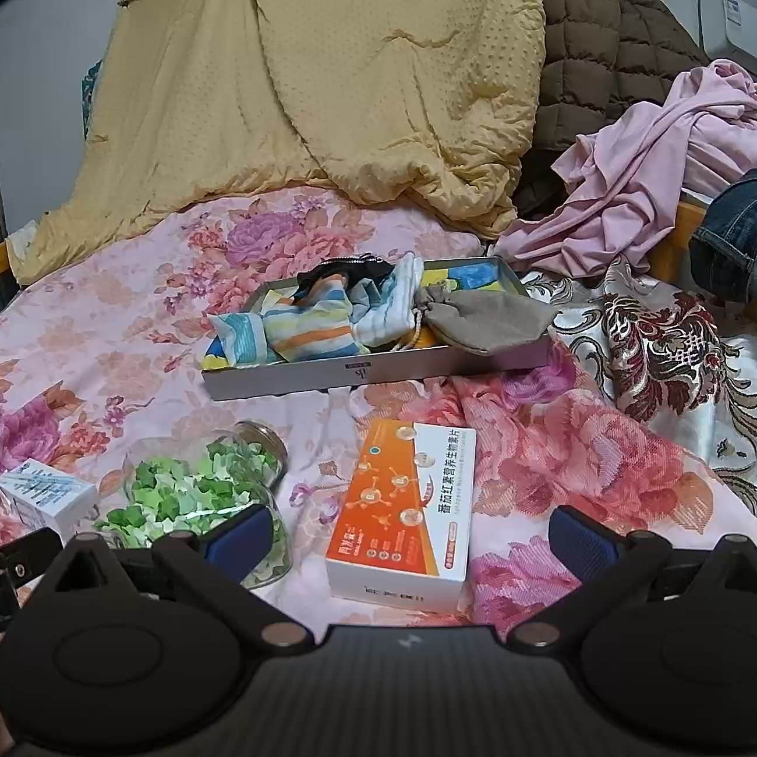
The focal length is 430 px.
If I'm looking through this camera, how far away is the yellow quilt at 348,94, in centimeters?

I'd estimate 74.9 centimeters.

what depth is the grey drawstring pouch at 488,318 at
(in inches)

15.6 inches, roughly.

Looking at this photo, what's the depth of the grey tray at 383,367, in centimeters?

40.0 centimeters or so.

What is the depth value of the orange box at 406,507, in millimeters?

It's about 248 millimeters away.

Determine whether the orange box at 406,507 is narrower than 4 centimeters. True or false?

false

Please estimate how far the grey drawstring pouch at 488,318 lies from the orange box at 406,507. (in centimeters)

My estimate is 21.7 centimeters.

